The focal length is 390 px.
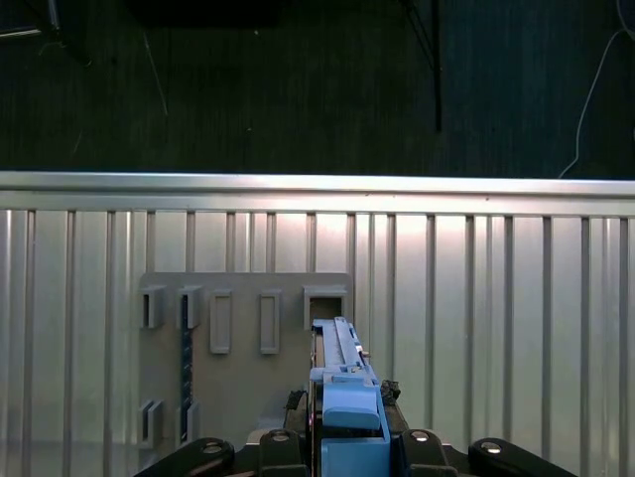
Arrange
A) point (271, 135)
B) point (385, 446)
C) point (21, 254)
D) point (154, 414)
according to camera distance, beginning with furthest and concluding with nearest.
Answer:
point (271, 135) > point (21, 254) > point (154, 414) > point (385, 446)

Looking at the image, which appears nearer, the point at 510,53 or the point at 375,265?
the point at 375,265

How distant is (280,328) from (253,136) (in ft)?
3.098

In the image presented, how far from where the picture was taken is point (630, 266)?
1.297 feet

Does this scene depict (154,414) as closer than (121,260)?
Yes

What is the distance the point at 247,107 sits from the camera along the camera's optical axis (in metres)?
1.213

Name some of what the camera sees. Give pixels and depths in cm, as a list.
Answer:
- fixture [239,369]: 37.5 cm
- disk [342,378]: 14.0 cm

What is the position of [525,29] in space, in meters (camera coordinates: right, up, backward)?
(0.659, 0.679, -1.232)

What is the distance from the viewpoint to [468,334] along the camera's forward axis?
39.0cm

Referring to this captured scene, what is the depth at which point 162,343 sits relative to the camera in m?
0.377

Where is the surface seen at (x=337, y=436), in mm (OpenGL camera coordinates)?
(6, -59, -119)

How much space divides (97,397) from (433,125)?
1138mm

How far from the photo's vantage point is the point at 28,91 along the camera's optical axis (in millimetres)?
1203

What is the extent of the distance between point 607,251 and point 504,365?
15.6cm

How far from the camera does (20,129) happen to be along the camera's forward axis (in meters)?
1.199

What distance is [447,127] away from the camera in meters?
1.219

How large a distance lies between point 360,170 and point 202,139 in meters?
0.497

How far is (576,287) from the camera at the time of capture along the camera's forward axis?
39.3 cm
